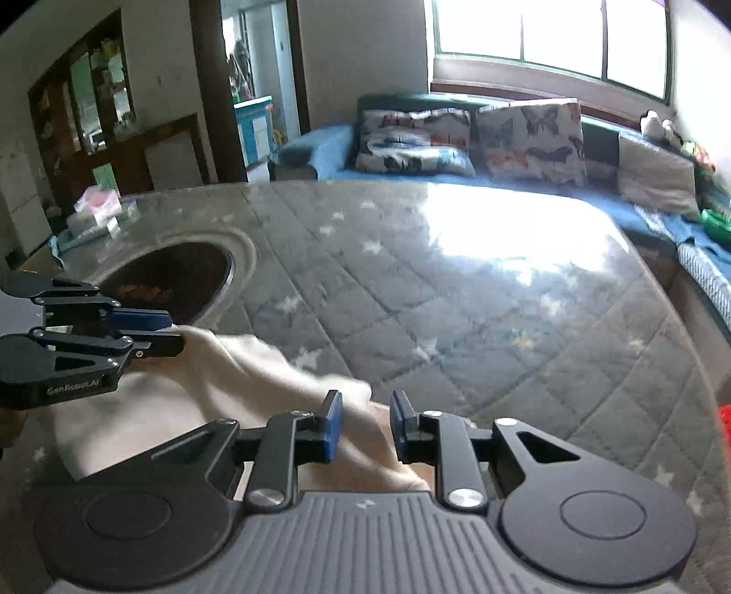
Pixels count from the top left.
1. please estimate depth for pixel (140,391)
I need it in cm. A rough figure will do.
20 centimetres.
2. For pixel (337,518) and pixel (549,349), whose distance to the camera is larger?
Pixel (549,349).
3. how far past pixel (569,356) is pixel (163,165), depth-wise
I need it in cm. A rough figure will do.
199 centimetres.
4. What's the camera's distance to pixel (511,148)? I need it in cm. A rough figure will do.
151 centimetres.
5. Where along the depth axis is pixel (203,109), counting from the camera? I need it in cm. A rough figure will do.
198 centimetres.
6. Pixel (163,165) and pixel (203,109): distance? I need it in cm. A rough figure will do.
60 centimetres.
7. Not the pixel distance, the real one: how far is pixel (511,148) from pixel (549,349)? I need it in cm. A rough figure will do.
170 centimetres.
